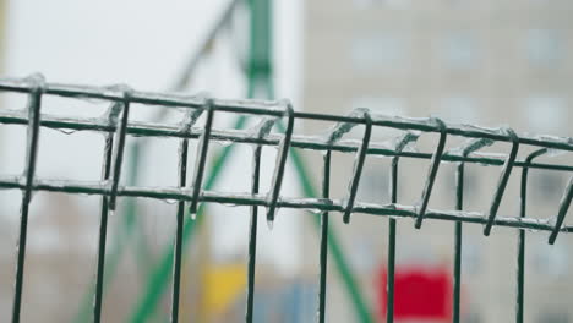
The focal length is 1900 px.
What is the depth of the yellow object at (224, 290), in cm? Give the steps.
Edges: (213, 264), (213, 316)
Actual size ≈ 17.7 cm
Apparent size = 316 − 264 = 52 px
Distance from the camera = focal length × actual size / apparent size = 1900 × 17.7 / 52 = 646.7 cm
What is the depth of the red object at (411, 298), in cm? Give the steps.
Edges: (379, 293), (452, 293)
Actual size ≈ 20.7 cm
Apparent size = 452 − 379 = 73 px
Distance from the camera = focal length × actual size / apparent size = 1900 × 20.7 / 73 = 538.8 cm
